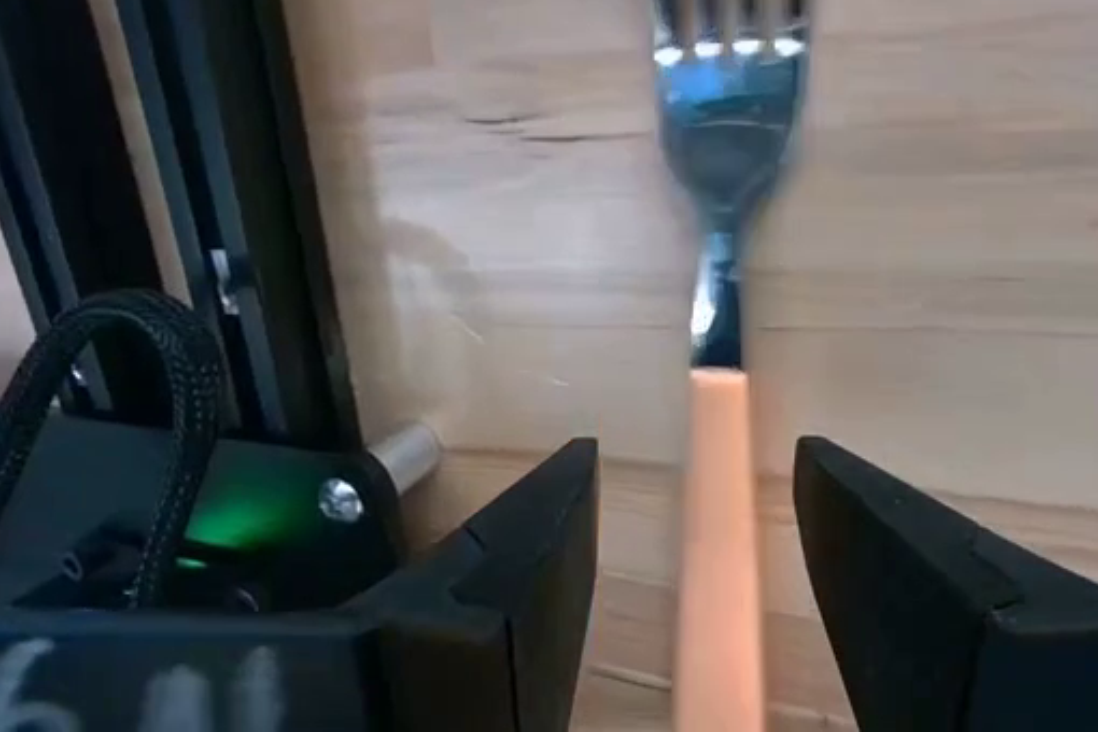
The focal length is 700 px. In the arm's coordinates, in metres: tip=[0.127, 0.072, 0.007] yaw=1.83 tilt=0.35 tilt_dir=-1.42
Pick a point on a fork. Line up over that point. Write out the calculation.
Fork: at (718, 324)
Where the gripper would land: (730, 433)
Offset right in the image: about -0.003 m
Offset up in the image: about 0.019 m
Image right, in the arm's axes = (cos(yaw), sin(yaw)) = (cos(1.83), sin(1.83)) = (-0.256, 0.967)
Image up, in the arm's axes = (-sin(yaw), cos(yaw)) = (-0.967, -0.256)
Move = offset right * image right + offset up * image up = -0.003 * (-0.256, 0.967) + 0.019 * (-0.967, -0.256) = (-0.018, -0.008) m
New position = tip + move = (0.127, 0.072) + (-0.018, -0.008) = (0.109, 0.064) m
Distance to move = sqrt((-0.018)^2 + (-0.008)^2) = 0.01970 m
Lined up before the move (within 0.02 m)? 0.01970 < 0.02, so yes
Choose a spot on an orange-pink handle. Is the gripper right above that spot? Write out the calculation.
Orange-pink handle: at (722, 560)
Where the gripper would land: (730, 433)
Offset right in the image: about -0.001 m
Offset up in the image: about -0.026 m
Image right, in the arm's axes = (cos(yaw), sin(yaw)) = (cos(1.83), sin(1.83)) = (-0.256, 0.967)
Image up, in the arm's axes = (-sin(yaw), cos(yaw)) = (-0.967, -0.256)
Move = offset right * image right + offset up * image up = -0.001 * (-0.256, 0.967) + (-0.026) * (-0.967, -0.256) = (0.025, 0.006) m
New position = tip + move = (0.127, 0.072) + (0.025, 0.006) = (0.152, 0.078) m
Distance to move = sqrt(0.025^2 + 0.006^2) = 0.026 m
Lined up (within 0.02 m)? 0.026 >= 0.02, so no
